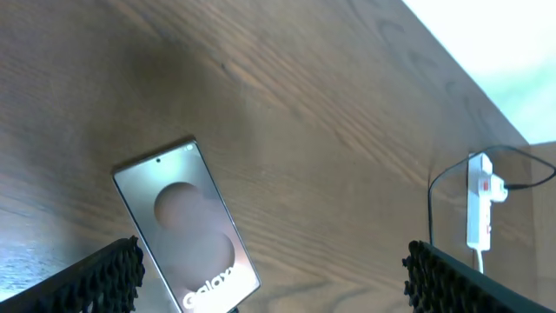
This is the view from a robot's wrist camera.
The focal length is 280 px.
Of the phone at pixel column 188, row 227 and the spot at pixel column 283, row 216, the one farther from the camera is the spot at pixel column 283, row 216.
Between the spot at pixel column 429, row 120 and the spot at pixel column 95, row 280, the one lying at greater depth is the spot at pixel column 429, row 120.
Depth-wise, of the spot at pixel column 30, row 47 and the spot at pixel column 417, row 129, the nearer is the spot at pixel column 30, row 47.
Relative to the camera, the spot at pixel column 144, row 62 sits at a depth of 25.7 centimetres.
